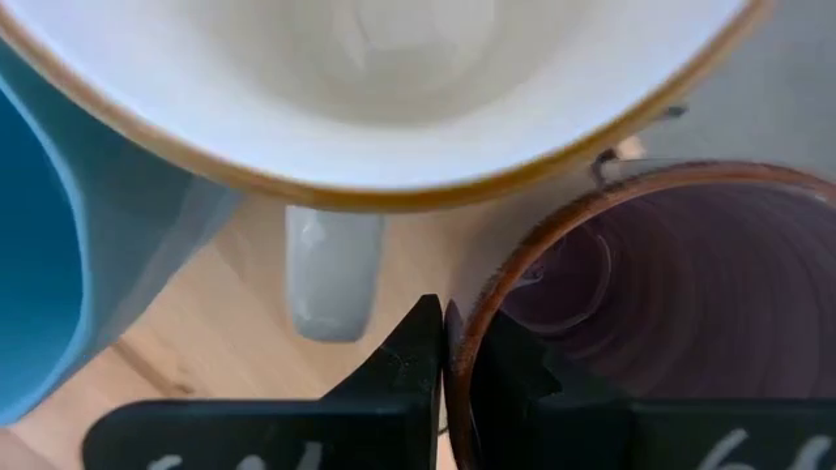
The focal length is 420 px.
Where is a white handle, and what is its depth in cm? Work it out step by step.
Pixel: (332, 236)
Endpoints: (286, 271), (375, 280)
Size in pixels = √((375 − 286)² + (280 − 271)²) = 89 px
Physical size ≈ 1.5 cm
Distance = focal length × physical size / size in pixels = 420 × 1.5 / 89 = 7.1 cm
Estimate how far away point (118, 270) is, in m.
0.081
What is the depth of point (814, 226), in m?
0.092
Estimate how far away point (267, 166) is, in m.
0.048
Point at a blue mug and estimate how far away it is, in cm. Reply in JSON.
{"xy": [109, 214], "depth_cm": 7.6}
